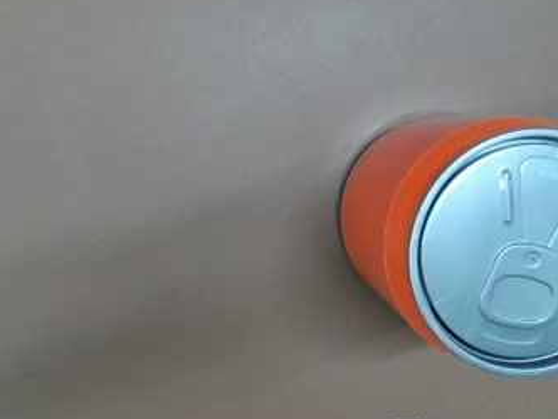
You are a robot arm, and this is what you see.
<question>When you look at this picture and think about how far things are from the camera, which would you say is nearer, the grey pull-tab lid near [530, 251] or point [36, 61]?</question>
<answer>The grey pull-tab lid near [530, 251].</answer>
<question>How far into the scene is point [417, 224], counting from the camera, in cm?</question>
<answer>43.2 cm.</answer>
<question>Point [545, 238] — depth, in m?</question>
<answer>0.437 m.</answer>
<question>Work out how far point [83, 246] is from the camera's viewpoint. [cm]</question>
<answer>61.5 cm.</answer>
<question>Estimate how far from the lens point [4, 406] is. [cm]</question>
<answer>62.9 cm.</answer>
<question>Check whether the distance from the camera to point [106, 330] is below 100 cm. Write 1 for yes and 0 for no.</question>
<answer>1</answer>
